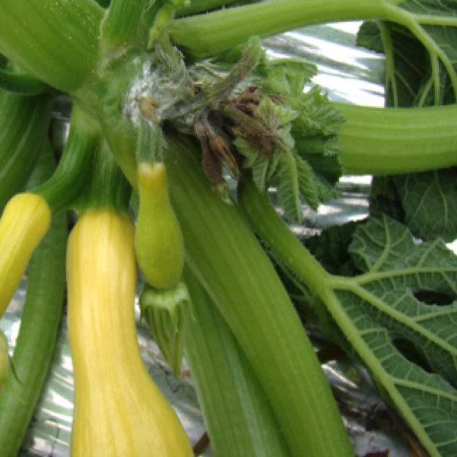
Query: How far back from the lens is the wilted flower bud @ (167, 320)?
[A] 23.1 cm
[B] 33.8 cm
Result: [B]
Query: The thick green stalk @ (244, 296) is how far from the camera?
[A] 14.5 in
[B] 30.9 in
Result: [A]
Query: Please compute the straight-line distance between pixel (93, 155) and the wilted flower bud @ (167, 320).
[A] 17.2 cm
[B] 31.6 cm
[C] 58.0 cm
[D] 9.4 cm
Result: [D]
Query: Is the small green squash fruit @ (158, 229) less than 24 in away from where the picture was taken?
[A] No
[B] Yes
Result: [B]
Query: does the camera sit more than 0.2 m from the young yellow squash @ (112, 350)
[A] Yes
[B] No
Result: [A]
